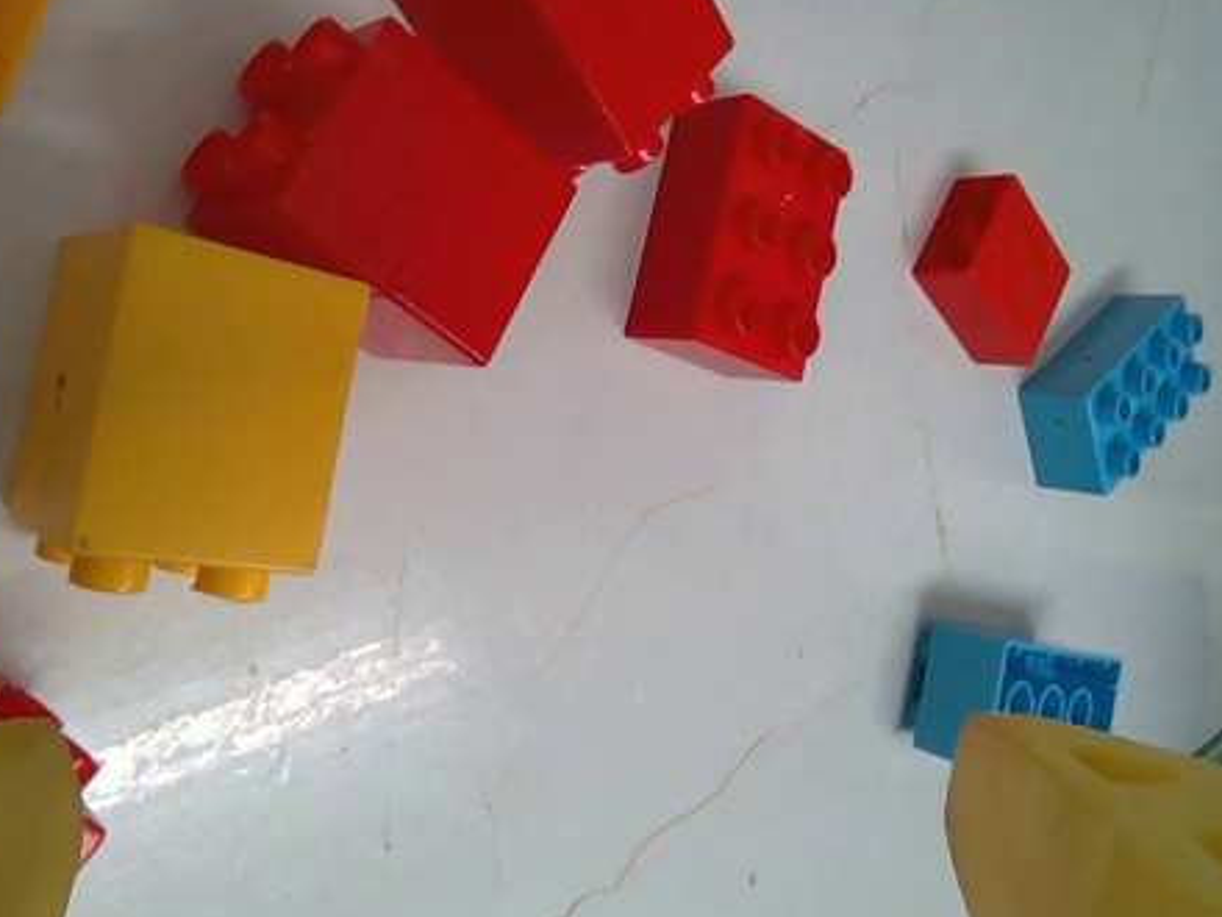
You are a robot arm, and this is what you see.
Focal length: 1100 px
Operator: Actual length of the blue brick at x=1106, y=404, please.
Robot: roughly 2.5 inches
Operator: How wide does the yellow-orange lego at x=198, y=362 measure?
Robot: roughly 1.6 inches
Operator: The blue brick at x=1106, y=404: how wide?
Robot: roughly 1.4 inches
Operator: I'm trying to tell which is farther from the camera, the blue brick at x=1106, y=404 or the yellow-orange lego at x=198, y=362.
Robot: the blue brick
